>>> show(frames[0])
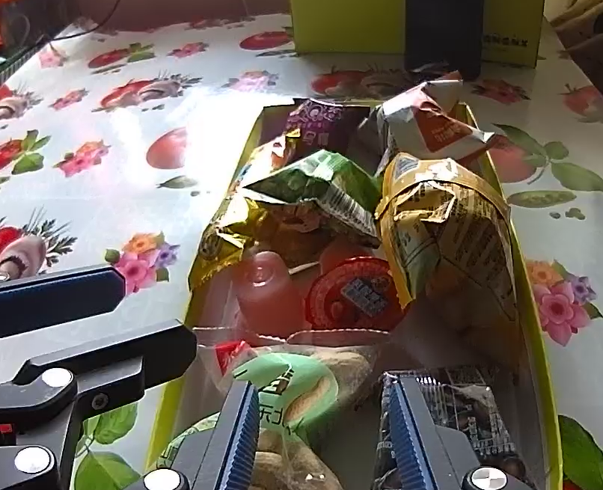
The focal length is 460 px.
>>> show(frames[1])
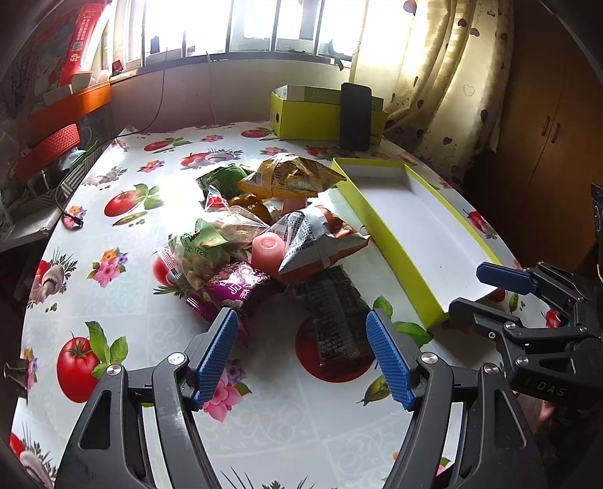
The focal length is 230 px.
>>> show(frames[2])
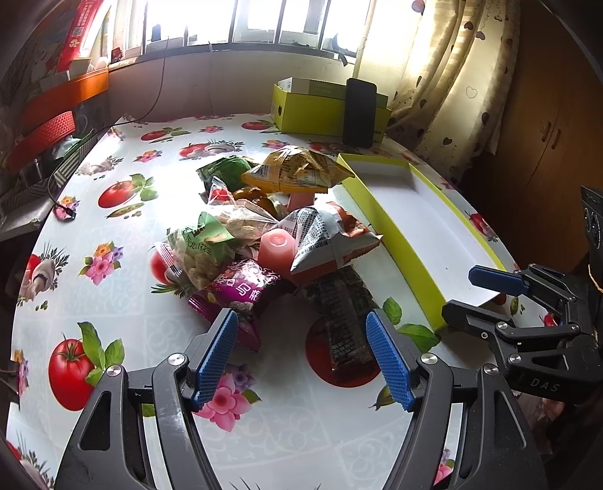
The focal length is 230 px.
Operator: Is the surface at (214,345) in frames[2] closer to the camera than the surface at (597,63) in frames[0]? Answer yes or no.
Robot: yes
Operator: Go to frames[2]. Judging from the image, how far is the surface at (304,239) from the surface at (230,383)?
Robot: 4.9in
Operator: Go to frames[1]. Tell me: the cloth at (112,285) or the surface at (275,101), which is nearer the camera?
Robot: the cloth at (112,285)
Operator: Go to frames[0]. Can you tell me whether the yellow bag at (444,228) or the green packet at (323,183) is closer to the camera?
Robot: the yellow bag
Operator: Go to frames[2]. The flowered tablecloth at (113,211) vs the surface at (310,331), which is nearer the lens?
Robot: the surface at (310,331)
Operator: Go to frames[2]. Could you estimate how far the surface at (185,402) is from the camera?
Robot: 2.2in
